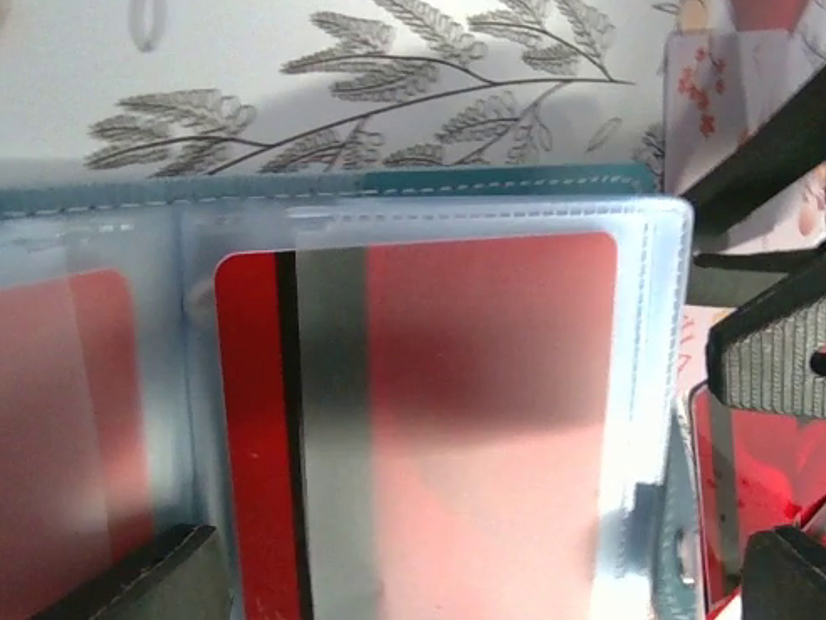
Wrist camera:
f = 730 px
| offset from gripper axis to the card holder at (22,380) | 49 millimeters left, 32 millimeters up |
